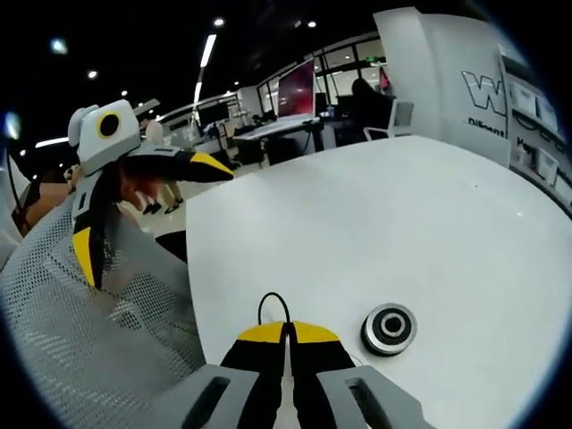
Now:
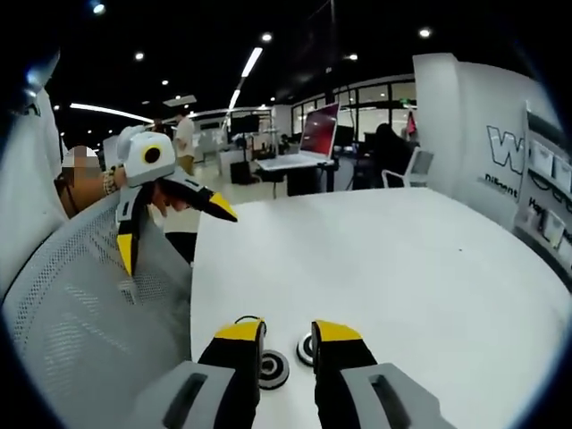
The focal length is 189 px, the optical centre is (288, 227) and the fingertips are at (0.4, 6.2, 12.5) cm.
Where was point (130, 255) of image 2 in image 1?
[90, 256]
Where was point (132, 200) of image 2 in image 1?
[90, 189]
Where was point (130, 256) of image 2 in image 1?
[90, 258]
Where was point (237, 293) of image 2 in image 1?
[245, 276]
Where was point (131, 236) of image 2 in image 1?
[90, 231]
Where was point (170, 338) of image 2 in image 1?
[176, 357]
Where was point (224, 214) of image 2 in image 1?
[213, 171]
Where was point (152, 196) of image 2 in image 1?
[120, 188]
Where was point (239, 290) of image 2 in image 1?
[247, 272]
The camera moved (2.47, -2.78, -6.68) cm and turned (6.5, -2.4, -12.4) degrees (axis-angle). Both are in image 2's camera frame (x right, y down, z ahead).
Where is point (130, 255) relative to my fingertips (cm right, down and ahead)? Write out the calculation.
Same point in image 1: (90, 256)
Lens distortion: too large to triangulate
Depth ~ 14.7 cm
Right of the camera ~ -16.6 cm
Down from the camera ~ 2.9 cm
From the fingertips = (right, down, depth) - fingertips = (-16.6, 2.9, 14.7) - (0.4, 6.2, 12.5) = (-17.0, -3.3, 2.2) cm
If I closed now, would that point be between the fingertips? no
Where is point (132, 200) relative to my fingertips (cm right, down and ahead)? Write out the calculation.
Same point in image 1: (90, 189)
Lens distortion: too large to triangulate
Depth ~ 17.7 cm
Right of the camera ~ -19.6 cm
Down from the camera ~ -3.4 cm
From the fingertips = (right, down, depth) - fingertips = (-19.6, -3.4, 17.7) - (0.4, 6.2, 12.5) = (-20.0, -9.6, 5.2) cm
If I closed now, would that point be between the fingertips? no
